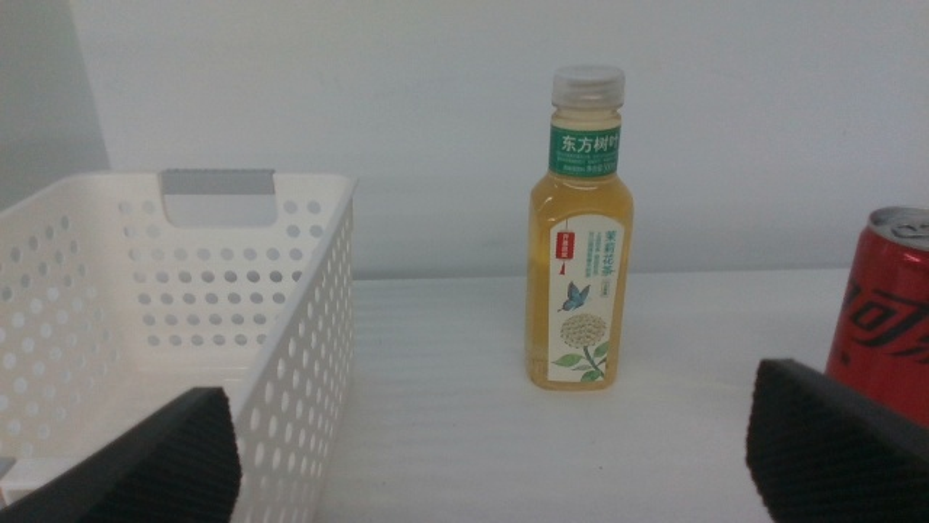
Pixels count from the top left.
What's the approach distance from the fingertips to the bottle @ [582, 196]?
Approx. 25.7 cm.
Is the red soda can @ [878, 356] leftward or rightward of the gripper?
Right for the red soda can @ [878, 356].
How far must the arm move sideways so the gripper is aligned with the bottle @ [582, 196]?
6.3 cm right or so.
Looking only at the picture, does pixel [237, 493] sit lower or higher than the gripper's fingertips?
Pixel [237, 493] is lower in the picture.
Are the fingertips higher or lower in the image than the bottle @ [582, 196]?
The fingertips are lower in the image.
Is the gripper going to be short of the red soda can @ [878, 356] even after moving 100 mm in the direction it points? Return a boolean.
True
